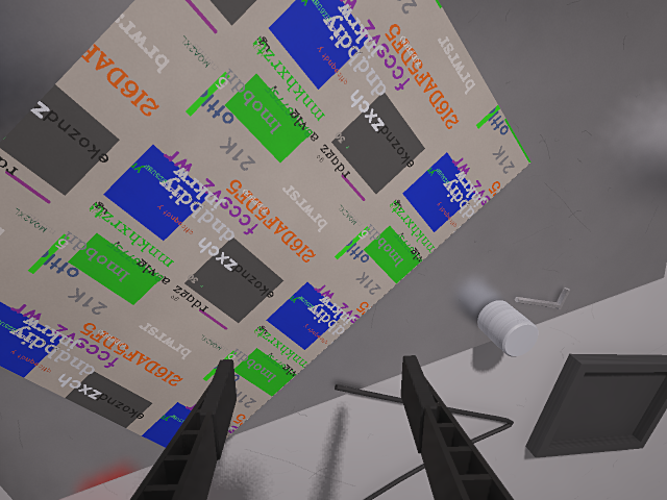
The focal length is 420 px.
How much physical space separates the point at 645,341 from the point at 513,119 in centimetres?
22.5

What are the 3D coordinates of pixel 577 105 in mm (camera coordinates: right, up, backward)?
(129, 76, -220)

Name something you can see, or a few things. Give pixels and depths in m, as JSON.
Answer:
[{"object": "book", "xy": [233, 195], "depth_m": 0.173}, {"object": "tray", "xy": [601, 405], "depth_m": 0.330}, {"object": "hex key", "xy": [545, 303], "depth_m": 0.266}, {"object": "cylinder", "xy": [508, 328], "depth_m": 0.236}]

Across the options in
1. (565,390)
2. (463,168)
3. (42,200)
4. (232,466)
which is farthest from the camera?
(565,390)

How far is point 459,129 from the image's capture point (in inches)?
7.39

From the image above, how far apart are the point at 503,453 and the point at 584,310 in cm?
13.0

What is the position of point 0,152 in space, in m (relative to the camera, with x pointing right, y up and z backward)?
(-0.116, 0.034, -0.145)

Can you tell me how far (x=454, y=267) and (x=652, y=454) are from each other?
1.070 ft

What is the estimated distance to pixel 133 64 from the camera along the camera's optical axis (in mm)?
146

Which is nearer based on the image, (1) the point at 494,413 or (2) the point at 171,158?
(2) the point at 171,158

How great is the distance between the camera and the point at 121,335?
0.184 m

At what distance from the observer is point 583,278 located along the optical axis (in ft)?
0.890

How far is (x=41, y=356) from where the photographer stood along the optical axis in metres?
0.178

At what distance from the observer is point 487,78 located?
7.90 inches

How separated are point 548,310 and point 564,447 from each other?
0.131 metres

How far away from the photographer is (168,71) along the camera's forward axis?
0.149 meters

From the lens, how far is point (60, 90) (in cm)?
14.3

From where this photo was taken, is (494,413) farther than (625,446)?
No
